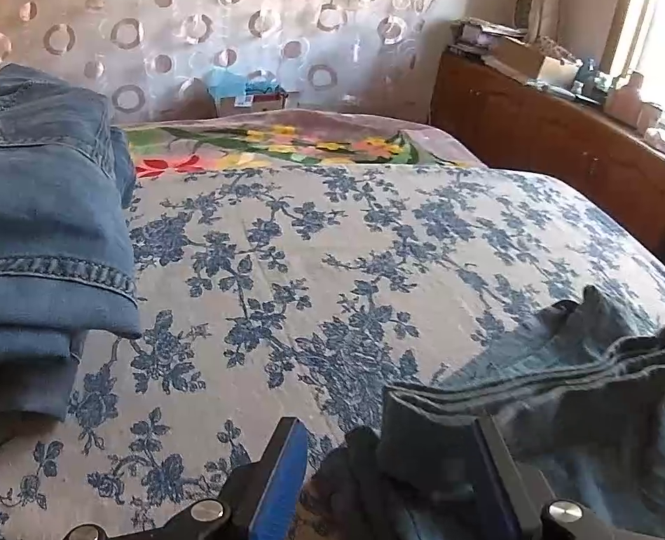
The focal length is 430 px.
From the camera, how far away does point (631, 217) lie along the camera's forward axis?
1268 mm

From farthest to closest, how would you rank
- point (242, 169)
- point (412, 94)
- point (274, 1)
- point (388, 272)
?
point (412, 94) > point (274, 1) > point (242, 169) > point (388, 272)

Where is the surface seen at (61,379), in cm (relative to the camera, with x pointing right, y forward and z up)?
(-12.4, 16.3, -4.4)

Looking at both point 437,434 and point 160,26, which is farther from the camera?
point 160,26

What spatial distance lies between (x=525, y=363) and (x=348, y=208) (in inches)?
7.34

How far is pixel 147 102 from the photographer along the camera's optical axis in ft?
6.09

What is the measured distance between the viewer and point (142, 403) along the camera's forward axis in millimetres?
188

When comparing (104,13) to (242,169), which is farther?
(104,13)

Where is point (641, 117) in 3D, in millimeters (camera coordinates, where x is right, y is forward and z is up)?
(1224, 1362, 680)

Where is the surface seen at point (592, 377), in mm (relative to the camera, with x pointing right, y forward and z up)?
(119, 168, -47)

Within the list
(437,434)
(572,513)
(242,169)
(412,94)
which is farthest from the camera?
(412,94)

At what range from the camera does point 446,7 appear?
1.99 meters

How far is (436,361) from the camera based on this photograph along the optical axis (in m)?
0.22

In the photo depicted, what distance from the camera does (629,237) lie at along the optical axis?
0.41 metres

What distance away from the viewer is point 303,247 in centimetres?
29.1

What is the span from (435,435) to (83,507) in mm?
149

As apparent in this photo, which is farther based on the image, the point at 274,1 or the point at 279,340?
the point at 274,1

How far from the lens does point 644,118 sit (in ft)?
4.43

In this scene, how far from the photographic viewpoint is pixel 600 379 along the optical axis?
6.56 inches

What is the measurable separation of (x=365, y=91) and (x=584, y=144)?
117.8 cm

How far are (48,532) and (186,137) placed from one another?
1.23 m

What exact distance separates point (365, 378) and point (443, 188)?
26.3 cm

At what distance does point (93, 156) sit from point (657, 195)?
5.117 ft
